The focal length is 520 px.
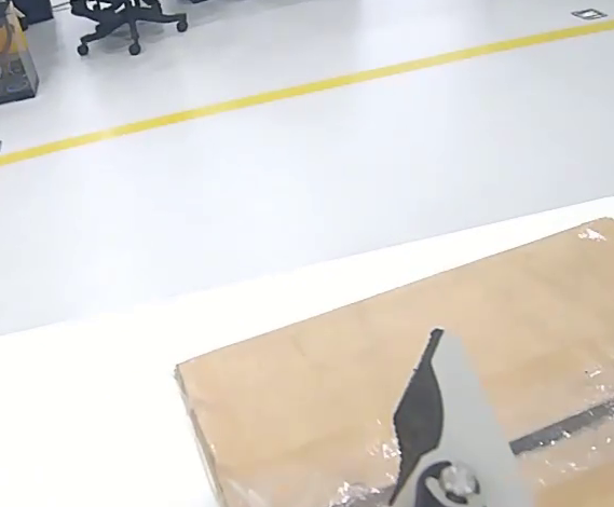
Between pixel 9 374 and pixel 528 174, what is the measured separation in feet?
5.79

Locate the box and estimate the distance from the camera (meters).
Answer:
[576, 422], 0.273 meters

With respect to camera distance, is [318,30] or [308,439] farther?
[318,30]

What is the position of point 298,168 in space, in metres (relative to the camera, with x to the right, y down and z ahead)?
(-0.034, -0.301, 1.938)

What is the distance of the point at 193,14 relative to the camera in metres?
3.28

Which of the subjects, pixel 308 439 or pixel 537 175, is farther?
pixel 537 175

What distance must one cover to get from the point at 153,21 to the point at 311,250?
2.17 m

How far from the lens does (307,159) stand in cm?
199.1

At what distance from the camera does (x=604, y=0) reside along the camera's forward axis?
3093mm

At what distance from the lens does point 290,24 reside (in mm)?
3057

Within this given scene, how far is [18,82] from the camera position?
2438 millimetres

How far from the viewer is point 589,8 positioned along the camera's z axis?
9.871 feet

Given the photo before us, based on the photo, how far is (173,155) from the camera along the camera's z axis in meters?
2.02

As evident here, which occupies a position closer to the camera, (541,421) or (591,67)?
(541,421)

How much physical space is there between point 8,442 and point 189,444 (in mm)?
177

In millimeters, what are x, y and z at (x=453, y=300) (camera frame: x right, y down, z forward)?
(88, 30, 345)

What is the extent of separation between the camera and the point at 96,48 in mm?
2949

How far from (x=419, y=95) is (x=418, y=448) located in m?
2.36
